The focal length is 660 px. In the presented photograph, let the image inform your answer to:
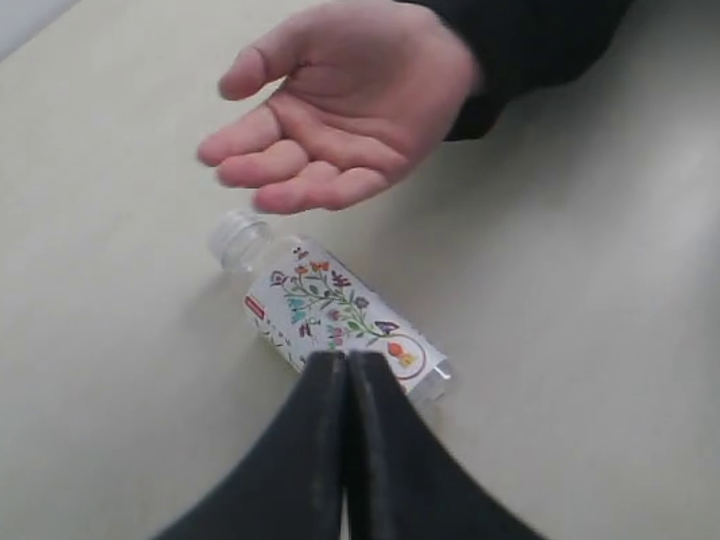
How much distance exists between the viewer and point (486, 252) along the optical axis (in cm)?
46.7

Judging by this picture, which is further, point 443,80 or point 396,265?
point 396,265

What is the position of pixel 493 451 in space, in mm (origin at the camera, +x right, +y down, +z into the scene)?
(79, 107, 404)

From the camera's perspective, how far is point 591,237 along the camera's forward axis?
473mm

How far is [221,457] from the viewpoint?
1.324 ft

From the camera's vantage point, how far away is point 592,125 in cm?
52.0

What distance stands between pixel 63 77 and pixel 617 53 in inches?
18.52

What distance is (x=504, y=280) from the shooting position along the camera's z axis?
457mm

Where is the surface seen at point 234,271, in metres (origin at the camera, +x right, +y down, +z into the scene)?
(-0.079, 0.001, 0.418)

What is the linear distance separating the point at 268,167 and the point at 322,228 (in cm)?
17.2

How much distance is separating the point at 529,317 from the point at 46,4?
492mm

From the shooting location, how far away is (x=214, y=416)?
0.415 metres

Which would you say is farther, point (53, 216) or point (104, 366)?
point (53, 216)

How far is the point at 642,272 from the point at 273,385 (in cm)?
25.9

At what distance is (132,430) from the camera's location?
0.412m

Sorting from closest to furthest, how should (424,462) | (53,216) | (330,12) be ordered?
(424,462)
(330,12)
(53,216)

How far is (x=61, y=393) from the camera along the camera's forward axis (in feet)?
1.389

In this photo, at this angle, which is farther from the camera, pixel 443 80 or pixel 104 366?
pixel 104 366

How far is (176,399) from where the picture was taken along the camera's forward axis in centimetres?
42.1

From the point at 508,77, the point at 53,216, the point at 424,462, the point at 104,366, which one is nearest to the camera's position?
the point at 424,462

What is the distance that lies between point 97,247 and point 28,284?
0.051m

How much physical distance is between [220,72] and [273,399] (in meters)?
0.291

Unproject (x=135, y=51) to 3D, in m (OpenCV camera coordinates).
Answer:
(-0.197, -0.191, 0.569)
